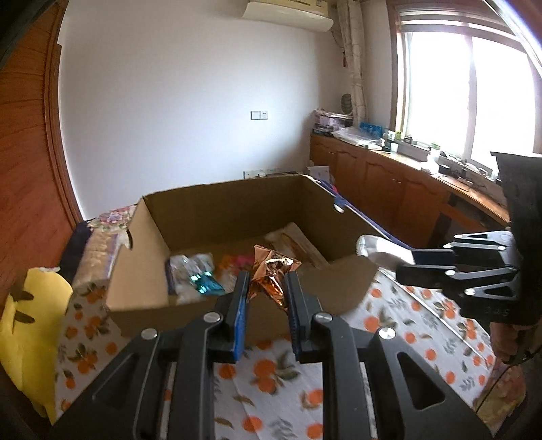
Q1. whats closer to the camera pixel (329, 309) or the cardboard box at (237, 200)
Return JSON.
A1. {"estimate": "pixel (329, 309)"}

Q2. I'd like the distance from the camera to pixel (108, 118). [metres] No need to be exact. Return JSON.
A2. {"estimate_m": 1.22}

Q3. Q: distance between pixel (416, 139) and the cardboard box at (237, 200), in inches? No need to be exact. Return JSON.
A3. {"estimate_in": 72}

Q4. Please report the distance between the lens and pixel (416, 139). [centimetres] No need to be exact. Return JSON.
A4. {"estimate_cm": 139}

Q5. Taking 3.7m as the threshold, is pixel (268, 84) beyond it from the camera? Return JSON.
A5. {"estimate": false}

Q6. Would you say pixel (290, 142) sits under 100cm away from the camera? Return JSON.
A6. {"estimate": false}

